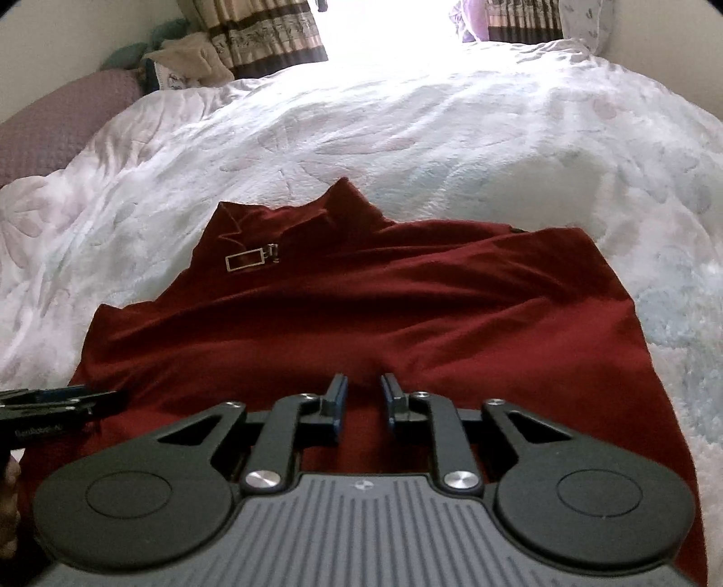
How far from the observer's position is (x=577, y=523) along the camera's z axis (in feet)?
0.127

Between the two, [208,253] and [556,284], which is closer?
[556,284]

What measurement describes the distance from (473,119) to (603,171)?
219 mm

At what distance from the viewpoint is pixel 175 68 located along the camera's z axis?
128.9 cm

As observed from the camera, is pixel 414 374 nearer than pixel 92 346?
Yes

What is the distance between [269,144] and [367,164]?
0.242m

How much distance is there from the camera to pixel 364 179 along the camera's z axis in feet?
1.113

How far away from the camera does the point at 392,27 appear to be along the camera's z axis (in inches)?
72.59

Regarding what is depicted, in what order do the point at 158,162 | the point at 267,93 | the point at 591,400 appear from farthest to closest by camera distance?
the point at 267,93, the point at 158,162, the point at 591,400

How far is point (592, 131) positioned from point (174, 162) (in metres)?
0.790

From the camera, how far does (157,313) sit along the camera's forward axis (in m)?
0.278

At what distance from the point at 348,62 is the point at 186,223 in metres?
1.071

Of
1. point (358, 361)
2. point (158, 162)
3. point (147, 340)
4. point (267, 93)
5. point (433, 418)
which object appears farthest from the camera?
point (267, 93)

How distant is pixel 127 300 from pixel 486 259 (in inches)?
14.73

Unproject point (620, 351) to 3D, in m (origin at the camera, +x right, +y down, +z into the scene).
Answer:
(0.132, 0.025, 0.136)

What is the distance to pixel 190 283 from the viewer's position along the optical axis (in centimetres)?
28.2

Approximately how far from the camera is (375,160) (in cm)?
36.8

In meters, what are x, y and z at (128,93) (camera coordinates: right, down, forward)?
(-1.177, -1.042, 1.105)

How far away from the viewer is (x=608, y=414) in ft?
0.359

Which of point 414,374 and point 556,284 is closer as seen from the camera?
point 414,374

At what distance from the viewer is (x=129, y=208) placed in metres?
0.510

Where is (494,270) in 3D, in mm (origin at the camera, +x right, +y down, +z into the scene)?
(81, -21, 201)

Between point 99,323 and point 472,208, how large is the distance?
0.388 m
